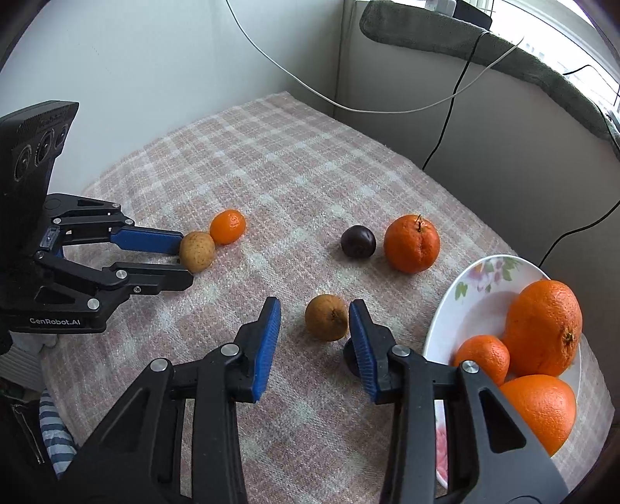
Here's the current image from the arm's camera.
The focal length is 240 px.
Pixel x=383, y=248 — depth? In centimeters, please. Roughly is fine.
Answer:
17 centimeters
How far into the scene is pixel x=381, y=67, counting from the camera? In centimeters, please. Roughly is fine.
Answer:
31 centimeters
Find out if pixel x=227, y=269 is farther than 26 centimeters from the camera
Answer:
no
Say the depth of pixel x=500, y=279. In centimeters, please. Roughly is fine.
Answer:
14 centimeters
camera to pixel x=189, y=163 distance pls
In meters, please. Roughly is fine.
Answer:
0.23 meters
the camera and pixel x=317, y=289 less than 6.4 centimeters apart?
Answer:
no
